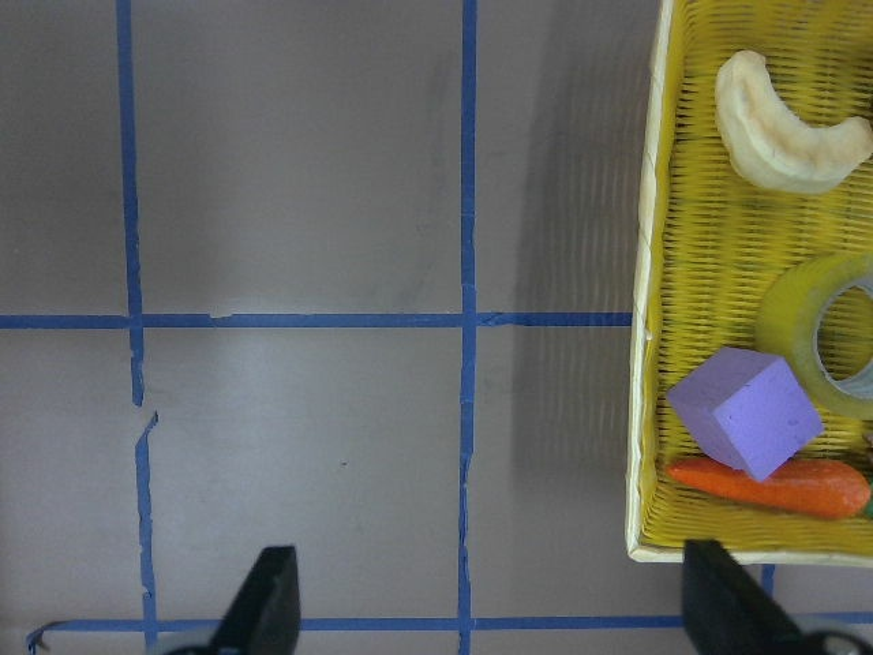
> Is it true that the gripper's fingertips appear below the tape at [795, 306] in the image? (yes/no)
Yes
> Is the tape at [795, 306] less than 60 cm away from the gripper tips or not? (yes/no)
Yes
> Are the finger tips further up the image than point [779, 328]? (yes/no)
No
